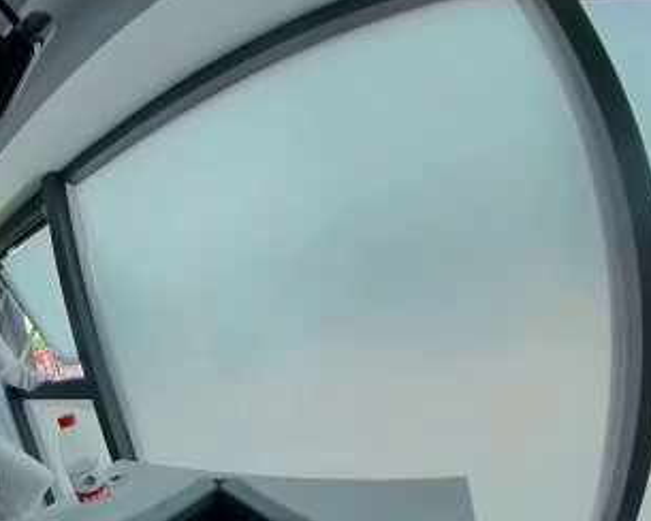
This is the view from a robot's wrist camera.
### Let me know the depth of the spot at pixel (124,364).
That's 101.6 cm.

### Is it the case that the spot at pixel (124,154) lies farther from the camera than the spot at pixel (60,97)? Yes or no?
yes

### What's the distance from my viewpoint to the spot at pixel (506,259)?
About 77.8 cm from the camera.

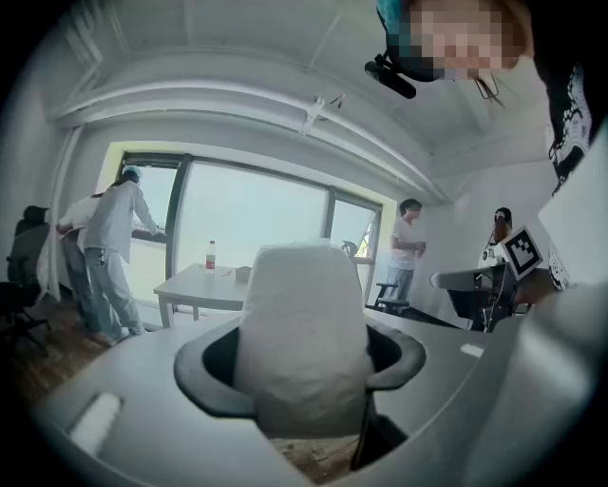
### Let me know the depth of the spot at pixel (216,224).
That's 135.3 cm.

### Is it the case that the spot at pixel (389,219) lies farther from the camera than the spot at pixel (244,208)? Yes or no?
yes

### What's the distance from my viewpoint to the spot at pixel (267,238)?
About 156.1 cm from the camera.

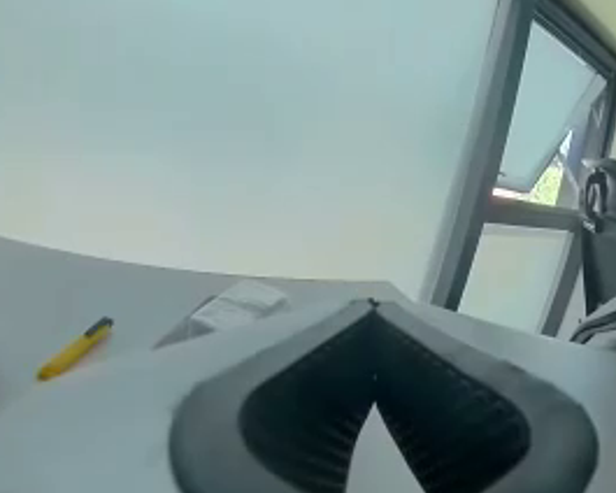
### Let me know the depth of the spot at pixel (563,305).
That's 159.9 cm.

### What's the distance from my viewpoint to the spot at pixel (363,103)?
About 90.3 cm from the camera.

